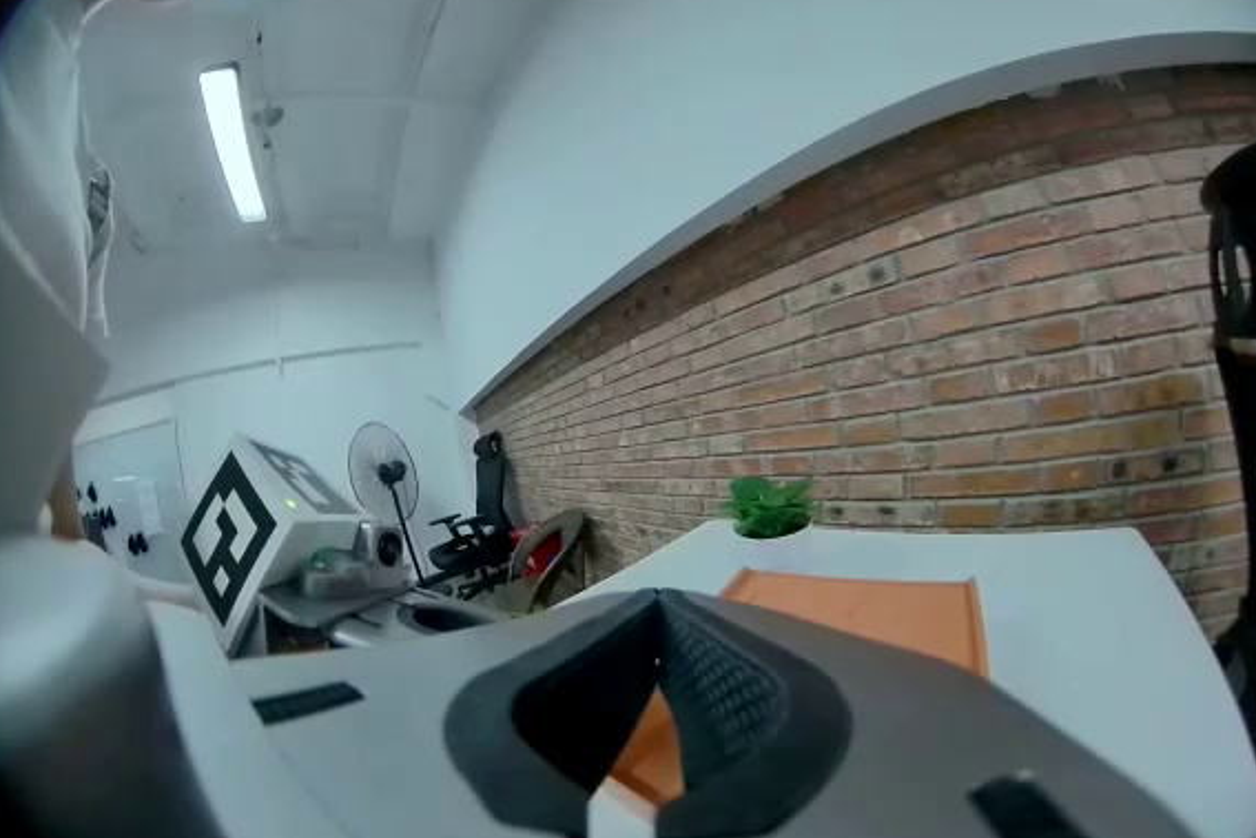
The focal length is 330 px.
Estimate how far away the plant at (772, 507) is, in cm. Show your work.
Actual span: about 12.2 cm
Endpoints: (723, 507), (814, 507)
Apparent span = 814 - 723 = 91 px
Distance = focal length * actual span / apparent span = 330 * 12.2 / 91 = 44.2 cm
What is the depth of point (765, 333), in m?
0.754
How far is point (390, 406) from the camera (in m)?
2.577
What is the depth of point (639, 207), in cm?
78.4
